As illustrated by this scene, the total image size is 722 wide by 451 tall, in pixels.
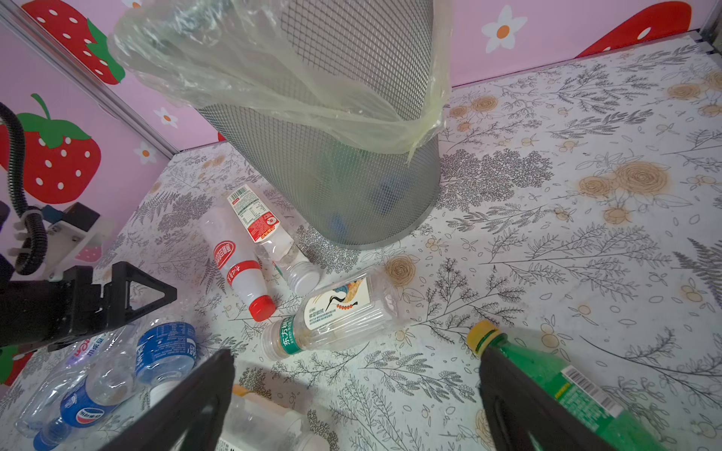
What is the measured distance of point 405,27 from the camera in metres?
0.162

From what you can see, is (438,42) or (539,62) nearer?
(438,42)

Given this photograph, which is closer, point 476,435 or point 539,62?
point 476,435

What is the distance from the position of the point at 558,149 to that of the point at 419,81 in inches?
9.99

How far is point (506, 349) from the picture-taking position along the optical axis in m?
0.214

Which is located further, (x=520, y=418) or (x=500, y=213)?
(x=500, y=213)

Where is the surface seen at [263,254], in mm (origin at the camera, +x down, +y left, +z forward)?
(45, 132, 355)

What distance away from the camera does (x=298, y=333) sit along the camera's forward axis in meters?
0.273

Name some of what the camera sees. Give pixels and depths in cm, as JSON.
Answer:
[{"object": "white-labelled bottle", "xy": [335, 308], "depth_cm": 25.4}, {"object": "red-capped bottle", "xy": [238, 269], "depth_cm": 35.8}, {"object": "bin", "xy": [331, 164], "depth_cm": 21.9}, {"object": "green bottle", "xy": [554, 382], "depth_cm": 17.6}]

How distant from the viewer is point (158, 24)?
0.125 meters

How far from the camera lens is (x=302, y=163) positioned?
0.707 ft

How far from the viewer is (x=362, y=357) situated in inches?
11.11

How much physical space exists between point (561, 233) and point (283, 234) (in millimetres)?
339

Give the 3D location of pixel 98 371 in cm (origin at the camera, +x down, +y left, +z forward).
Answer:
(18.8, 34.1, 33.4)

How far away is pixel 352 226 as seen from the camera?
0.986 ft

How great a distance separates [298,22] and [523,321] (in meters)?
0.293

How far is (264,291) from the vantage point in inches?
13.86

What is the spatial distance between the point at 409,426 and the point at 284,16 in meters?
0.306
